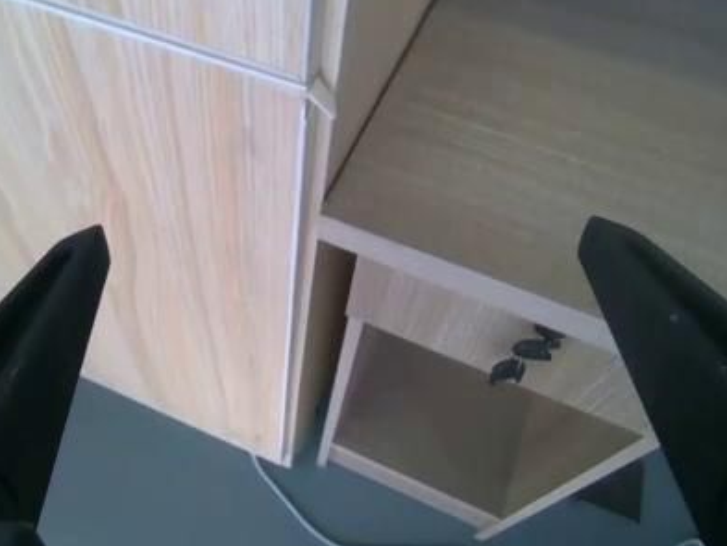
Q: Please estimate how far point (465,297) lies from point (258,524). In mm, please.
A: 611 mm
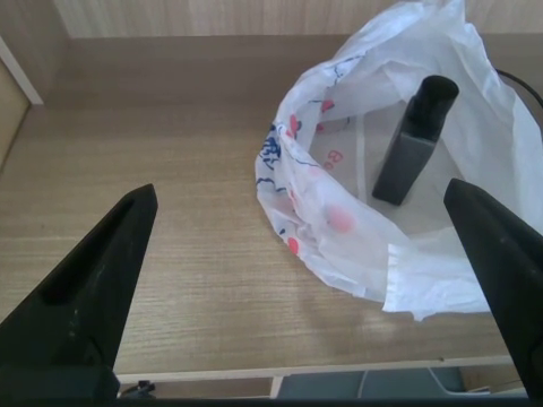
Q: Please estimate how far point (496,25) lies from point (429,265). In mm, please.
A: 491 mm
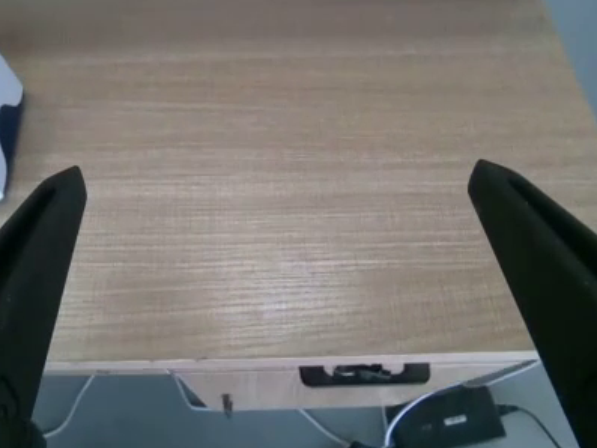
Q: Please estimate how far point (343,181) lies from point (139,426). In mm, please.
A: 701 mm
